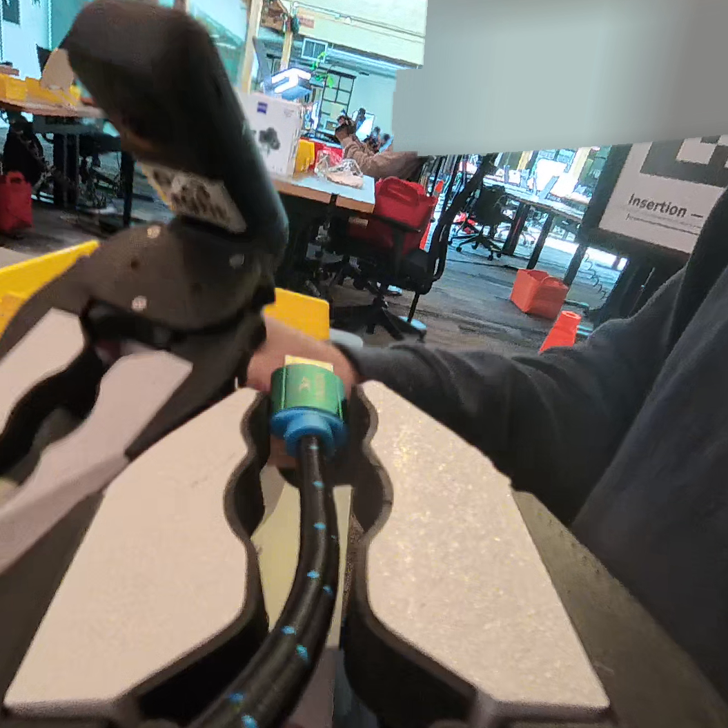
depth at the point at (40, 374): 0.188 m
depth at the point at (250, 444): 0.101 m
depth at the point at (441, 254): 2.985 m
